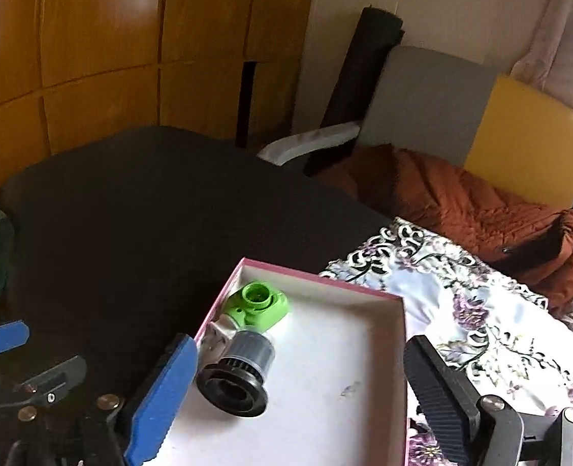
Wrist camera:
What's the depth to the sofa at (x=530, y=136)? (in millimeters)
Close to 696 millimeters.

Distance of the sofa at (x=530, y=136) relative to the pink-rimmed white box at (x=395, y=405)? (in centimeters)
Roughly 90.6 centimeters in a straight line.

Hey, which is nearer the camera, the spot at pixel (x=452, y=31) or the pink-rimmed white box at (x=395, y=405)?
The pink-rimmed white box at (x=395, y=405) is nearer.

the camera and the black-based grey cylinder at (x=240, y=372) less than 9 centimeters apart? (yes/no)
No

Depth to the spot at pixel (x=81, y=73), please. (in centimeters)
64.2 centimeters or so.

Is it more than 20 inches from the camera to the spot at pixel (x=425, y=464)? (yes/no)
No

